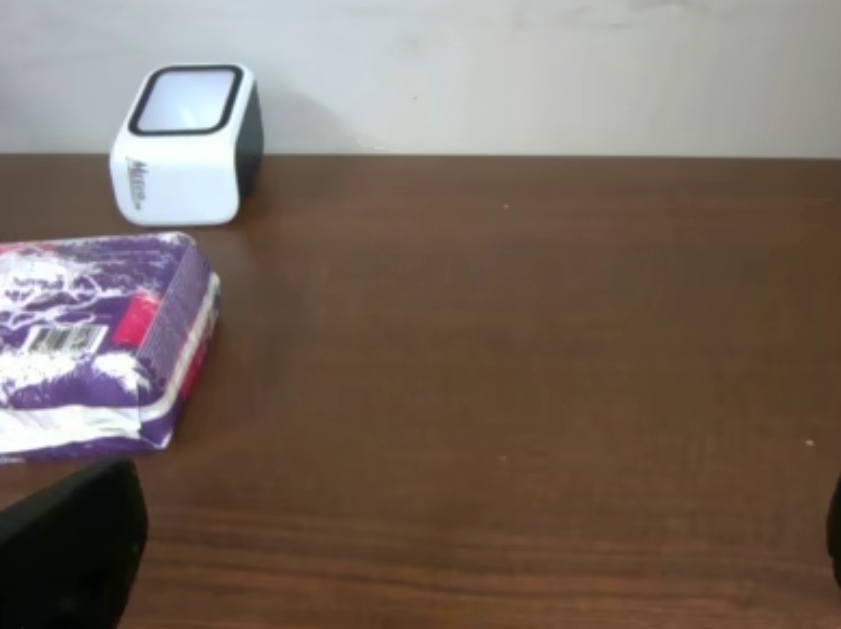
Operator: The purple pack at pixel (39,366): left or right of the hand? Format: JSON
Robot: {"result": "left"}
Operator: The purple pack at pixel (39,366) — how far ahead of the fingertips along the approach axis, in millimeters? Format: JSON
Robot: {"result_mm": 176}
